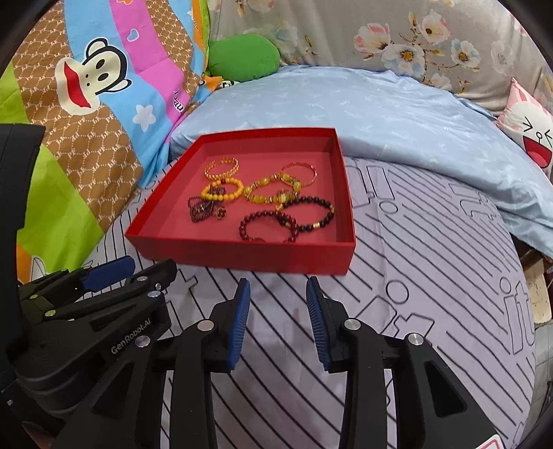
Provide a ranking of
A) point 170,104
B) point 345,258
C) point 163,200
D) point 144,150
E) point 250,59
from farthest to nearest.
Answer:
point 250,59 → point 170,104 → point 144,150 → point 163,200 → point 345,258

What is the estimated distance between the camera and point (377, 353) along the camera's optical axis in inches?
2.33

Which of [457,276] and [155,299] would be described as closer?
[155,299]

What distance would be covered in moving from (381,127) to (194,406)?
1.492 ft

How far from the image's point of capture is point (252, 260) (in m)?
0.193

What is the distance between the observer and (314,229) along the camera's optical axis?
236mm

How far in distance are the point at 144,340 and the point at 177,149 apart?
0.464m

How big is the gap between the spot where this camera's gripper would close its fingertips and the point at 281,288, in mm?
69

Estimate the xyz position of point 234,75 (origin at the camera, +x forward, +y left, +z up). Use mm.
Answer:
(712, 181, 660)

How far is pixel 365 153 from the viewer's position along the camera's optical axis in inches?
12.59

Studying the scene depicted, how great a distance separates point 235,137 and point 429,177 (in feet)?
1.117

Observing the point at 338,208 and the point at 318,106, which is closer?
the point at 338,208

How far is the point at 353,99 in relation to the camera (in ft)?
1.508

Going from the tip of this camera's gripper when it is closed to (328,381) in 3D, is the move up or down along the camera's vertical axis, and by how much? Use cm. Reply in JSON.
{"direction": "down", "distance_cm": 8.2}

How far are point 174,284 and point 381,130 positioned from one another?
0.413m

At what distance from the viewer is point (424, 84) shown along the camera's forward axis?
67.8cm

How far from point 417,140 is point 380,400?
0.418m

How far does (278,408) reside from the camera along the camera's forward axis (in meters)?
0.126

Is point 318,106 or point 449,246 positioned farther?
point 318,106

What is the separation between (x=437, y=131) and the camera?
344 mm

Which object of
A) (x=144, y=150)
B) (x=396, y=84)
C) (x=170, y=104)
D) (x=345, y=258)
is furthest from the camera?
(x=396, y=84)

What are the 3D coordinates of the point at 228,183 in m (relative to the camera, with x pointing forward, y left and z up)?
(0.313, 0.074, 0.073)

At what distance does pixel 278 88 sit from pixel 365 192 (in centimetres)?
52.4

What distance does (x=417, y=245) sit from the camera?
0.681 ft

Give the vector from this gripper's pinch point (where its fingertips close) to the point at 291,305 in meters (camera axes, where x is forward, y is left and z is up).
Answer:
(0.055, -0.012, -0.029)

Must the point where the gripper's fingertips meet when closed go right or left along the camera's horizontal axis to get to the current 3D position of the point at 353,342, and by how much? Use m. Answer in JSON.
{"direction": "right", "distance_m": 0.027}

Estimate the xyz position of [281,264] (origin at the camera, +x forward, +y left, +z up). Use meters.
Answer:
(0.191, -0.004, -0.028)
